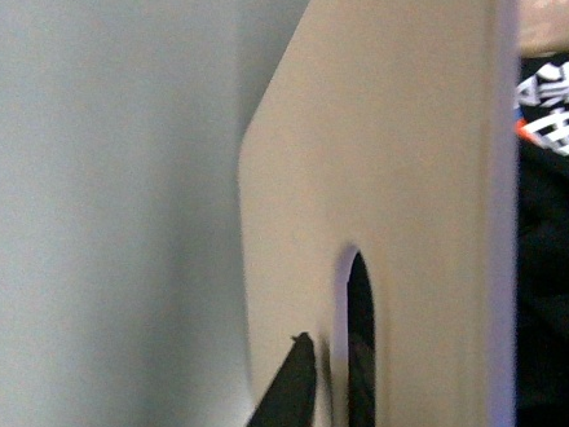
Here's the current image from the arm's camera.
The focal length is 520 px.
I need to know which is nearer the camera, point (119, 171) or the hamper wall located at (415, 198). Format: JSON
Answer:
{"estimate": "hamper wall located at (415, 198)"}
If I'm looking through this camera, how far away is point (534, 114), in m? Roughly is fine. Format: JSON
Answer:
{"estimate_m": 0.27}
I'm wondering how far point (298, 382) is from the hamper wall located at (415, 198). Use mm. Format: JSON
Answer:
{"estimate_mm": 34}
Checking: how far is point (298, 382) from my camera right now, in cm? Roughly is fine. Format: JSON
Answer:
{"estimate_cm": 8}
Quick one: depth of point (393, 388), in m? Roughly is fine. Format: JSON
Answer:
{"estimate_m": 0.07}
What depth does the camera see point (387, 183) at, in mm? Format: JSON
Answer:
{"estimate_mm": 73}
